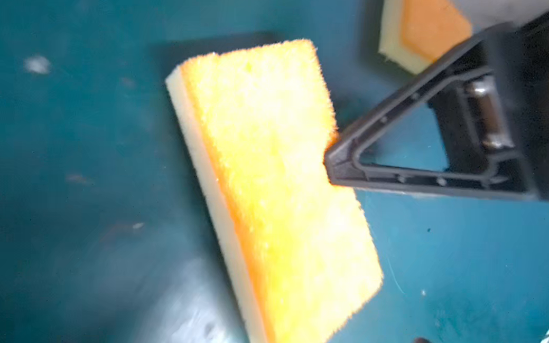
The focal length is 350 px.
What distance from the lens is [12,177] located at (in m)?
0.108

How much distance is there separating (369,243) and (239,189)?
7.4 centimetres

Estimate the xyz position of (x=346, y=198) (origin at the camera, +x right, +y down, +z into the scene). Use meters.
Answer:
(0.033, 0.011, 0.170)

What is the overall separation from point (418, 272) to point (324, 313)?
0.335 feet

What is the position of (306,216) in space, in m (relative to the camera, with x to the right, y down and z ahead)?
(0.013, 0.018, 0.155)

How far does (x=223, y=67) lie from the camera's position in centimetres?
13.8

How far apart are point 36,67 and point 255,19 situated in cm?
10.0

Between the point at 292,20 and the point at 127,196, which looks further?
the point at 292,20

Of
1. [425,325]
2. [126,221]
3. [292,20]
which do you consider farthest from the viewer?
[425,325]

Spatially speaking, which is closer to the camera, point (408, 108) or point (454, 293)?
point (408, 108)

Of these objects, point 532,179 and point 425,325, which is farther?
point 425,325

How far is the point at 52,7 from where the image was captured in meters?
0.117

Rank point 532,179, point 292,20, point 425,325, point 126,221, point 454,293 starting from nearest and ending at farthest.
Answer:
point 126,221 → point 532,179 → point 292,20 → point 425,325 → point 454,293

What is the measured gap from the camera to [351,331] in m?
0.194

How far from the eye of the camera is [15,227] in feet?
0.355

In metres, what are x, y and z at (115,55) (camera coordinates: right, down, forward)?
(-0.062, -0.042, 0.130)

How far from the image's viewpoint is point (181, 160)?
143 mm

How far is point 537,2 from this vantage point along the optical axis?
0.156m

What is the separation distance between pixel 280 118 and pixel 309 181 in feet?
0.094

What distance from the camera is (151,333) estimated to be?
0.434ft

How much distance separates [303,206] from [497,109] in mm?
86

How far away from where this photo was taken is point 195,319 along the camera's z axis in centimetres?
14.3

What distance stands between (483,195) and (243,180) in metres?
0.100
